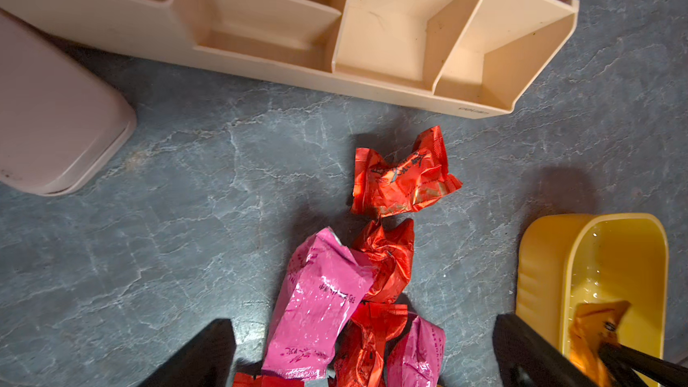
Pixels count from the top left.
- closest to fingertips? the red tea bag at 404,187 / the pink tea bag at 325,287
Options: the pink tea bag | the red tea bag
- the pink tea bag
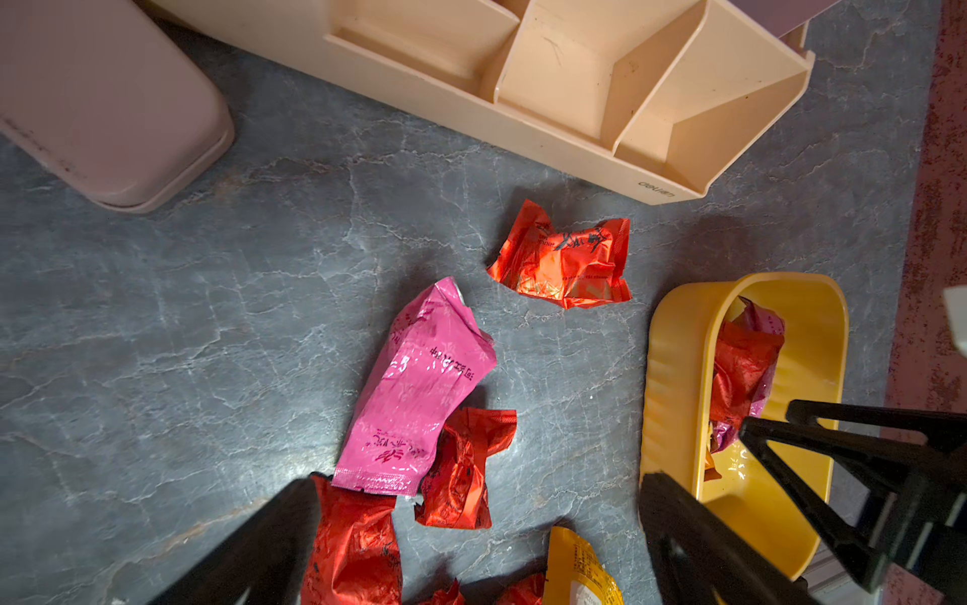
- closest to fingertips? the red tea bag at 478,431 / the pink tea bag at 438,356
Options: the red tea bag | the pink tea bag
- the pink tea bag
